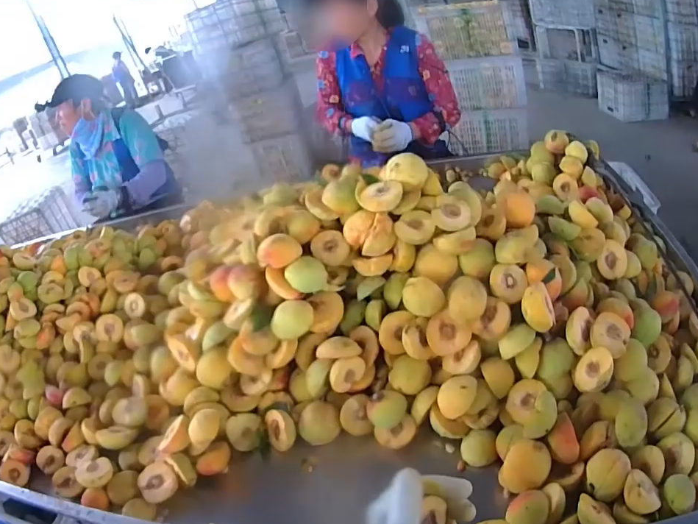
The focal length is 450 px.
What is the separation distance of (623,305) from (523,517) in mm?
338

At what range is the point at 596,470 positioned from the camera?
457mm

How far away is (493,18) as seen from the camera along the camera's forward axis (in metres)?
2.04

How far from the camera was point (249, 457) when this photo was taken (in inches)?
24.37

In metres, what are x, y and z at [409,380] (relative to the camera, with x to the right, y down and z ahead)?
(0.091, 0.162, 0.623)

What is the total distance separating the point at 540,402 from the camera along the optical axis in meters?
0.51

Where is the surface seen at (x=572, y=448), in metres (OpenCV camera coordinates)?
(0.296, 0.212, 0.481)

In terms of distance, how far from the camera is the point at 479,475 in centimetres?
55.5

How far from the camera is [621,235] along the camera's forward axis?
737mm

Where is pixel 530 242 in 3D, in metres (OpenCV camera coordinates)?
(0.274, -0.034, 0.632)

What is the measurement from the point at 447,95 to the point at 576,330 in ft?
3.42

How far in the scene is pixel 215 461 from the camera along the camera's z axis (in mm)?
590

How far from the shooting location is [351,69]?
1409 millimetres

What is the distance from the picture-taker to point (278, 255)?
0.66m
